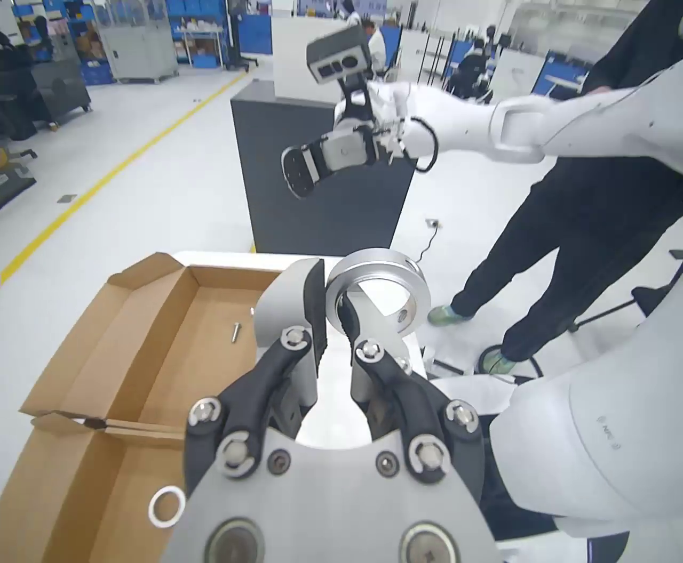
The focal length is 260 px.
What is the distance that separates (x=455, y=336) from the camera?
137.6 cm

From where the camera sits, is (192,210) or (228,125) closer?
(192,210)

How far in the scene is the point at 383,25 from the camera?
5098 millimetres

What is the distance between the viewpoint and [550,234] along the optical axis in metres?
0.882

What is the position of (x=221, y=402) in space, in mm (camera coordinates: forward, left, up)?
(75, 33, -35)

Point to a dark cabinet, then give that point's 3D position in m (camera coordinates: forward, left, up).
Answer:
[341,217], at (1.260, -0.042, 0.336)

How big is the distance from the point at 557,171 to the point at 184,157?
2945 millimetres

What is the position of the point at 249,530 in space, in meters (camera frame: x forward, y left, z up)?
(0.048, 0.017, -0.050)

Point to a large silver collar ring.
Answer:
[376,291]

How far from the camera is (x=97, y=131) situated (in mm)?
2725

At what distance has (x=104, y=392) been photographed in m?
0.380

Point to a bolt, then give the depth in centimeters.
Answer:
[235, 330], 51.4 centimeters

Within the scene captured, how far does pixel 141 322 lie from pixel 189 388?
158mm

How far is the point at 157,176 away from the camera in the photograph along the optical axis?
7.192 feet

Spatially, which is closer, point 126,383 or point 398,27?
point 126,383

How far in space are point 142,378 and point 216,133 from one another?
3.409 m

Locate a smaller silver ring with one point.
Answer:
(167, 508)

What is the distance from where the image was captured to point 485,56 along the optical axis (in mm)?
4416

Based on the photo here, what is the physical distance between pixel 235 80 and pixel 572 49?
6.626 metres

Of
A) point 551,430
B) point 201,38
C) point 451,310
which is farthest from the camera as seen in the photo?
point 201,38

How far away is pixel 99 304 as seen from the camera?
0.564 m
